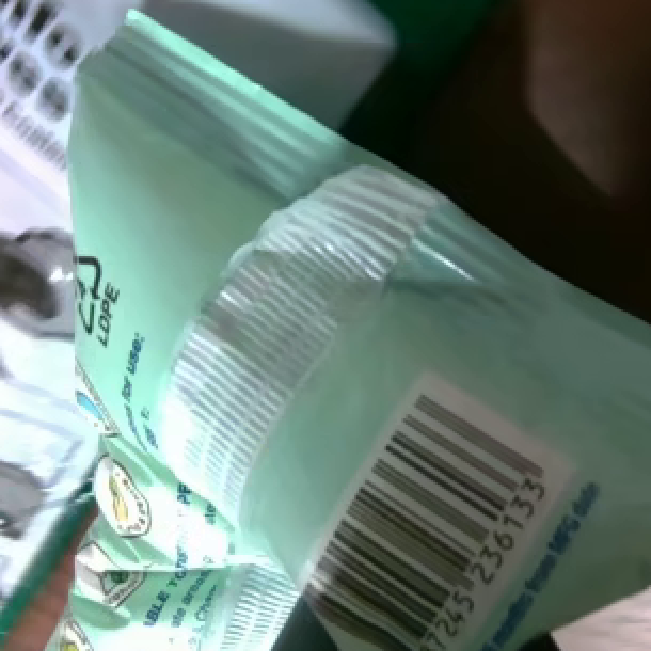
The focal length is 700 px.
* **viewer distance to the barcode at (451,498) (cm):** 6
